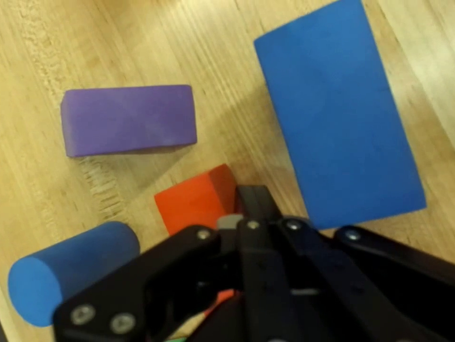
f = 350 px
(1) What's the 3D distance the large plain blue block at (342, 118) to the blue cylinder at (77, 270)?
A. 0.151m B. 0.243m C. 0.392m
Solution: A
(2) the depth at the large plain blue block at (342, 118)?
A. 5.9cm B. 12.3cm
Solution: B
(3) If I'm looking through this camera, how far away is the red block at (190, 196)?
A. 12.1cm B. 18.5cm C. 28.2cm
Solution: B
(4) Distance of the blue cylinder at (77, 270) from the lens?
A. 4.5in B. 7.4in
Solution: B
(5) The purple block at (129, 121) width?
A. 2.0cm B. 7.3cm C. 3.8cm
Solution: C
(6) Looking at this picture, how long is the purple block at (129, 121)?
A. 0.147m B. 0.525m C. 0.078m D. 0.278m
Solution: C
